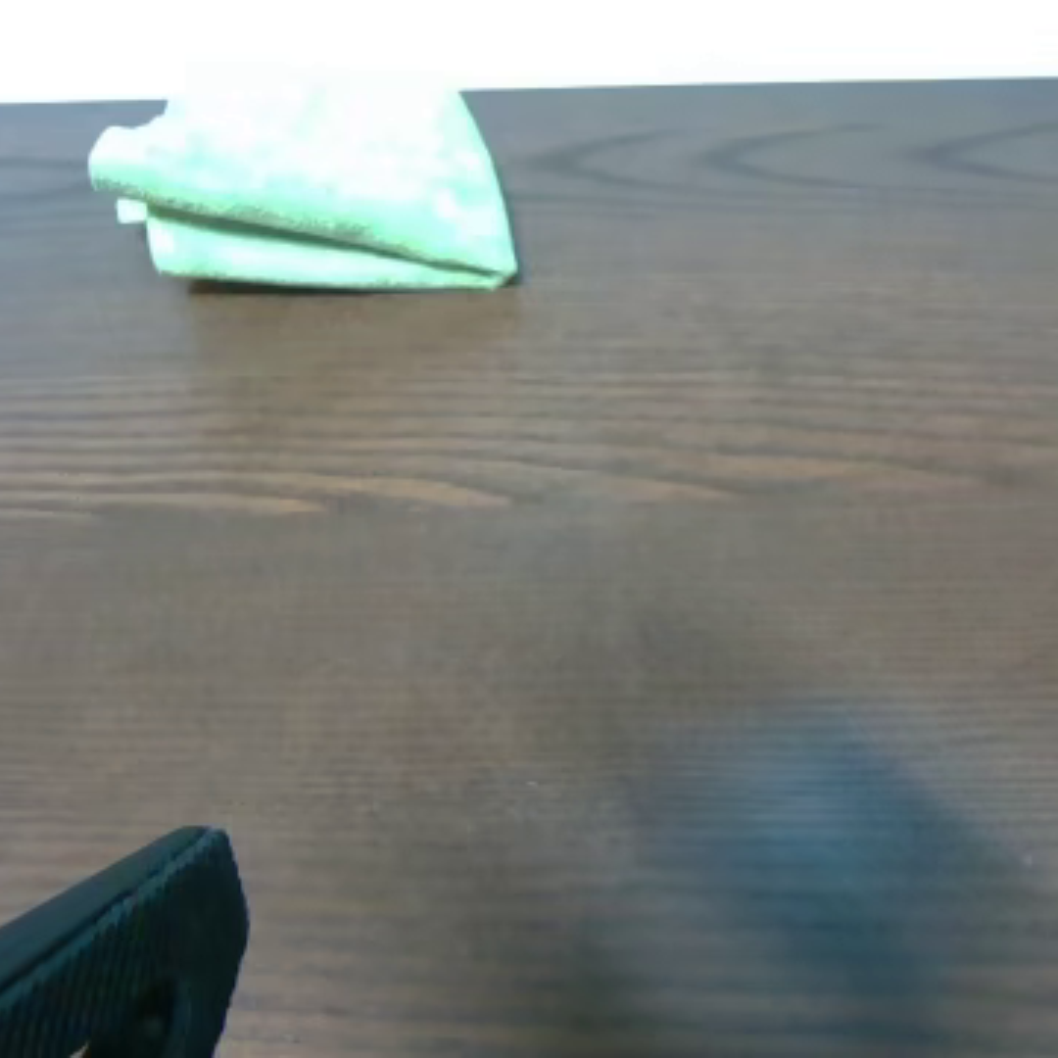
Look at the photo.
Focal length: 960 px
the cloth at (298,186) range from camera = 0.370 m
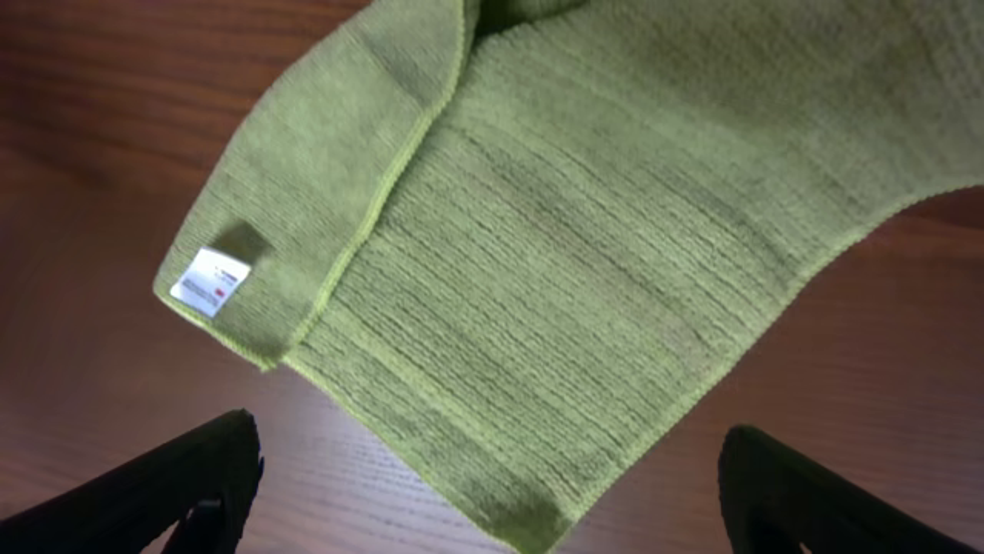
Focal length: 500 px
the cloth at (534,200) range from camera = 0.213 m
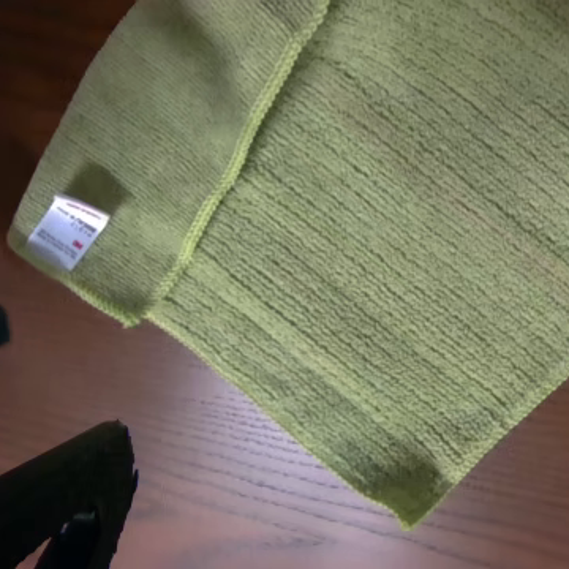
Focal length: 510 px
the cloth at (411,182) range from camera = 0.204 m
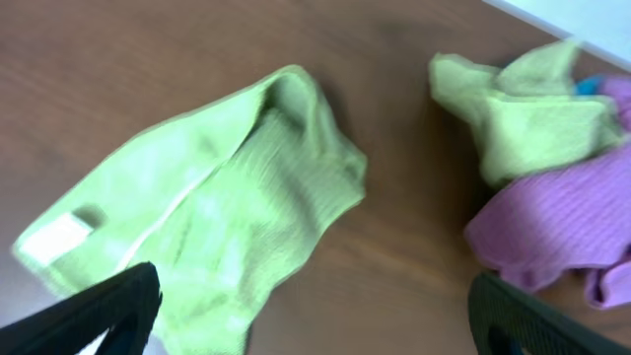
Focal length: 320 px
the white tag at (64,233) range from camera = 0.244 m
